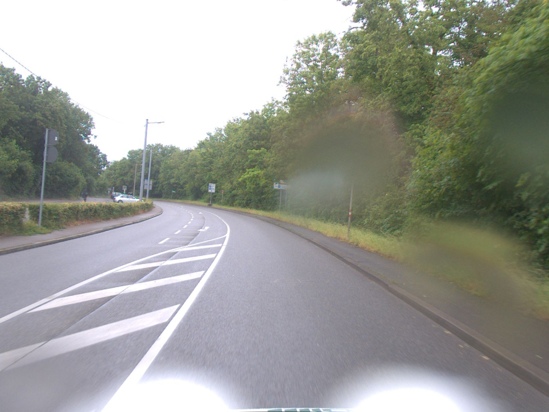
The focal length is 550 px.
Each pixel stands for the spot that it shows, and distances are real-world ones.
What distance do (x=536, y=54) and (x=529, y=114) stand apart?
3313 mm

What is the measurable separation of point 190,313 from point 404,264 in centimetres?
711

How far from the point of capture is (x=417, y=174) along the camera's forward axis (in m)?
18.0

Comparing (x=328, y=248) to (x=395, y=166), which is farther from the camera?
(x=395, y=166)

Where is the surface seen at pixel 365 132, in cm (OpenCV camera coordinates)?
(513, -398, 3117)

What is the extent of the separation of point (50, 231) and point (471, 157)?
15.2 metres

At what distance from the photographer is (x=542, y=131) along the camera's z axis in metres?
10.5

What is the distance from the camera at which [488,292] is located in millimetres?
8980

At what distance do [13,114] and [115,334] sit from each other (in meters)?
69.6

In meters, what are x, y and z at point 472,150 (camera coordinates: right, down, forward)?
(4.53, -1.22, 12.61)

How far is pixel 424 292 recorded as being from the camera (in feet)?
30.0

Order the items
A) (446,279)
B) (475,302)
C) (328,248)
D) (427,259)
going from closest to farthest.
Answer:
(475,302) < (446,279) < (427,259) < (328,248)

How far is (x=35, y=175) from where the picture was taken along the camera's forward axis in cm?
7545

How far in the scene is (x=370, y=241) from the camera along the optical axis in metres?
18.3

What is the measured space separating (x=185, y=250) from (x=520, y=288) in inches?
433

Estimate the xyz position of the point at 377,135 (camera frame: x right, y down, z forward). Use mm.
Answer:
(5616, -3665, 30043)

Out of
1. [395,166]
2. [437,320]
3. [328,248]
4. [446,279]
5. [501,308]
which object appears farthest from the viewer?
[395,166]

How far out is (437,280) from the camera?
10.6m

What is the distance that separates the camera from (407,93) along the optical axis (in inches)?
1048

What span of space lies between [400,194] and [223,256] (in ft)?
29.4

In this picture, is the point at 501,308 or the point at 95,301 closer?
the point at 501,308

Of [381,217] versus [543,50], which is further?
[381,217]

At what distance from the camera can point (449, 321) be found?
706 cm
